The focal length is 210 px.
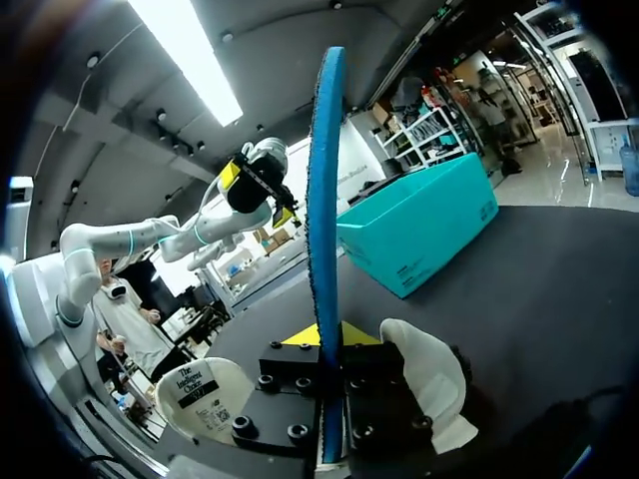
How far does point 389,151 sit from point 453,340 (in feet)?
16.719

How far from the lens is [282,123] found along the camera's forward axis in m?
4.356

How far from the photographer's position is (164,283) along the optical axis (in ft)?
7.007

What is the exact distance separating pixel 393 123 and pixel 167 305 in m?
5.255

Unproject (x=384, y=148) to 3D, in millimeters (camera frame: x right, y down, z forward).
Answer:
(1233, -2337, 4533)

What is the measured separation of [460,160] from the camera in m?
0.369

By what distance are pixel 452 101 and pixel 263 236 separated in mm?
4369

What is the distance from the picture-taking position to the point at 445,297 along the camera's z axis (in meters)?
0.263

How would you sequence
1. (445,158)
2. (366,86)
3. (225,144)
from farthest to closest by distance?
(225,144) → (366,86) → (445,158)

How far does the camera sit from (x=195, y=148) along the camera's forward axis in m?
3.136

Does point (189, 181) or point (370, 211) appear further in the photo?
point (189, 181)

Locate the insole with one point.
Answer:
(325, 200)

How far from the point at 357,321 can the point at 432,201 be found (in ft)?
0.787

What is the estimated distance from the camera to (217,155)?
3.995 metres

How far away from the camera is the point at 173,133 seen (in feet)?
7.454

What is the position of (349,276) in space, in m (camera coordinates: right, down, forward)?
(0.045, 0.083, 0.559)

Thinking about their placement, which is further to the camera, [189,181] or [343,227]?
[189,181]

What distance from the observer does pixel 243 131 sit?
381.3cm
